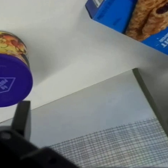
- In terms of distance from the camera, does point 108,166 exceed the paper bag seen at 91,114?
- No.
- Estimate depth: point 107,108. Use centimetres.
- ~40.7 cm.
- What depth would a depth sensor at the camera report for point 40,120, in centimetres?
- ~43.3 cm.
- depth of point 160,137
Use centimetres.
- ~35.9 cm.
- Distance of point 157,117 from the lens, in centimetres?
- ~38.0 cm.
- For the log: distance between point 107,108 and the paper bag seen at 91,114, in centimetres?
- ~2.5 cm.
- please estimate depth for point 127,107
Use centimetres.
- ~40.0 cm.
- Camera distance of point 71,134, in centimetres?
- ~39.0 cm.
